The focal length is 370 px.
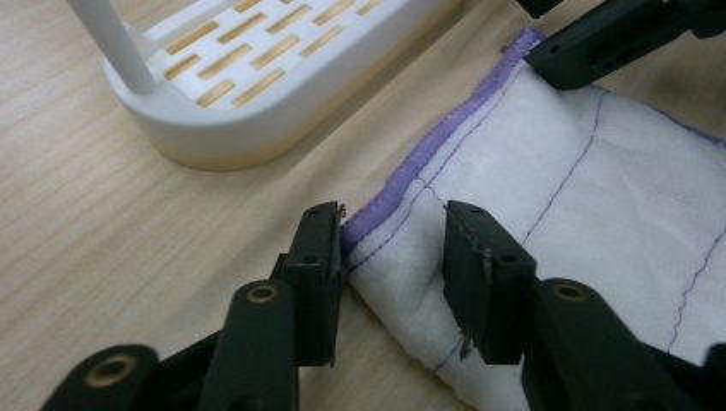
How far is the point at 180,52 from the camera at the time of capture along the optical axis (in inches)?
5.18

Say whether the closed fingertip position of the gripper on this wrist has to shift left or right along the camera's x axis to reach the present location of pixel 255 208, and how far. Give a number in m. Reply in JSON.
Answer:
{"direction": "left", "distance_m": 0.044}

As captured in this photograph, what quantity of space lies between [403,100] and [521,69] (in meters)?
0.048

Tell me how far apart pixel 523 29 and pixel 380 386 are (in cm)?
15.0

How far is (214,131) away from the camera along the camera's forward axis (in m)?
0.106

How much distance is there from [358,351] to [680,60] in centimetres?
18.6

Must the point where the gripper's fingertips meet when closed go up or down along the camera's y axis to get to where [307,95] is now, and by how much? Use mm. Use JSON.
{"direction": "up", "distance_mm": 43}

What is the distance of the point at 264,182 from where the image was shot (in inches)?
4.92

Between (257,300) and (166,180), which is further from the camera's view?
(166,180)

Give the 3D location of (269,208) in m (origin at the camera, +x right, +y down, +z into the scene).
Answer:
(-0.030, 0.001, 0.121)

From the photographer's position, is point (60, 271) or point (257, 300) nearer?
point (257, 300)

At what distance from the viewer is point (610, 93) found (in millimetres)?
147

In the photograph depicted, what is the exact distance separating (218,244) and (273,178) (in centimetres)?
2.8

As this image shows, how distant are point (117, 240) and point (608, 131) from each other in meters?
0.170

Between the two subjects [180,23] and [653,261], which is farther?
[180,23]

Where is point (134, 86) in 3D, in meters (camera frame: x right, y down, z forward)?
(-0.064, -0.033, 0.103)

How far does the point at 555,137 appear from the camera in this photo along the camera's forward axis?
117 mm

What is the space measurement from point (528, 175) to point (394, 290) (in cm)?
5.1

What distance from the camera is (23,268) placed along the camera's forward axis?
108mm

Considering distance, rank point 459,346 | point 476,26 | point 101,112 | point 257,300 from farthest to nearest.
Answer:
point 476,26, point 101,112, point 459,346, point 257,300

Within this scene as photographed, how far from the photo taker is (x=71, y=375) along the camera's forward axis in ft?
0.167

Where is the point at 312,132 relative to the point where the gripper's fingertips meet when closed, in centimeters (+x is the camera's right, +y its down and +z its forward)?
(-2.8, -3.4, 2.1)

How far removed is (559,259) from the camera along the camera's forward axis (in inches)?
3.83

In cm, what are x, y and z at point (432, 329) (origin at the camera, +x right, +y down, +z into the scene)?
(1.7, 3.1, 9.2)

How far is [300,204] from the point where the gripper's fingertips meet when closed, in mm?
32

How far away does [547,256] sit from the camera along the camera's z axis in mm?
98

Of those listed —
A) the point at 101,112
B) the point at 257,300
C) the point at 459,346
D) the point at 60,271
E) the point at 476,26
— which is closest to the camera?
the point at 257,300
